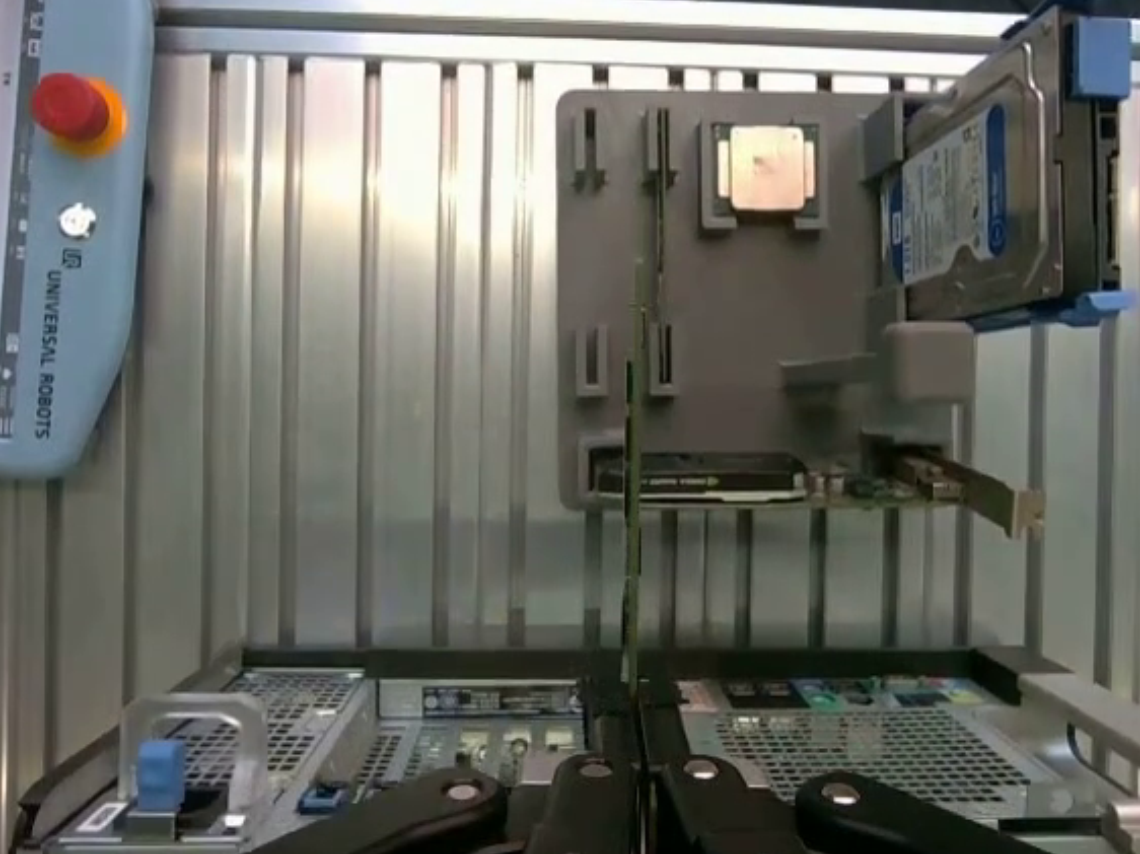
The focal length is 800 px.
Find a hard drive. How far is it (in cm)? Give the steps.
Pixel: (1001, 199)
Edges: (997, 54), (1000, 314)
Span in the image = √((1000 − 997)² + (314 − 54)²) = 260 px
True span ≈ 9.9 cm
Depth = focal length × true span / span in the image = 800 × 9.9 / 260 = 30.5 cm
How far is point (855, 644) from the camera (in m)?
0.426
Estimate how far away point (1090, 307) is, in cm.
26.3
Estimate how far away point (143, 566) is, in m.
0.409
